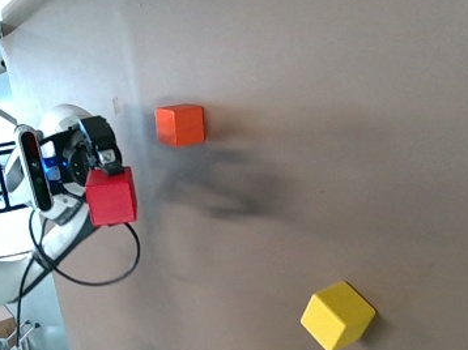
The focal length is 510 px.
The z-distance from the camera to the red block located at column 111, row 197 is 604 mm.
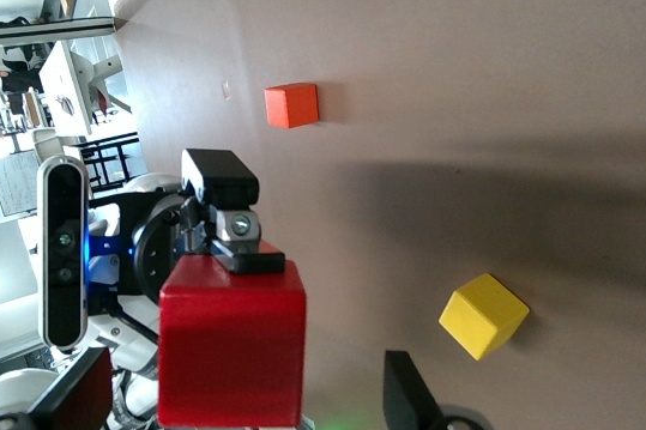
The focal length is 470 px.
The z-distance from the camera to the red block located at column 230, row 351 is 177 mm.
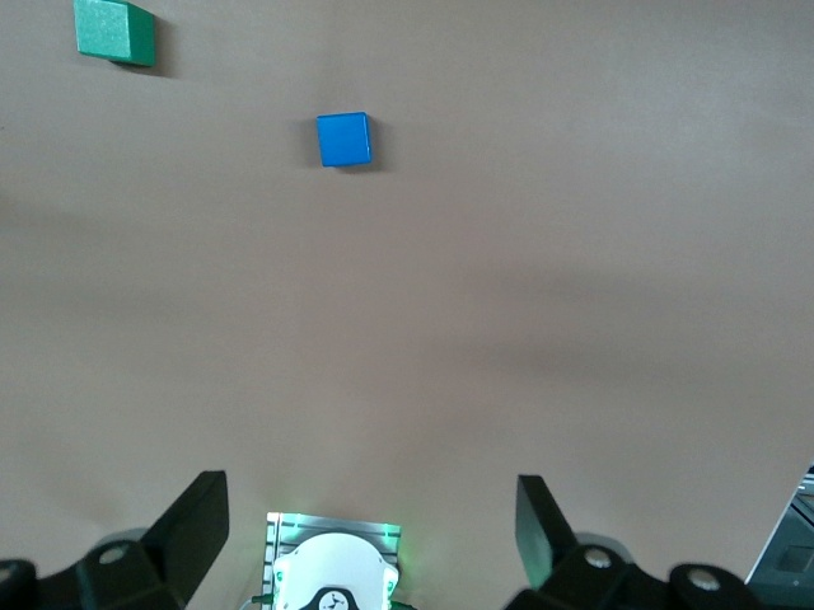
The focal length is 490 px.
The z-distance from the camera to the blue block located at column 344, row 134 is 494 mm.
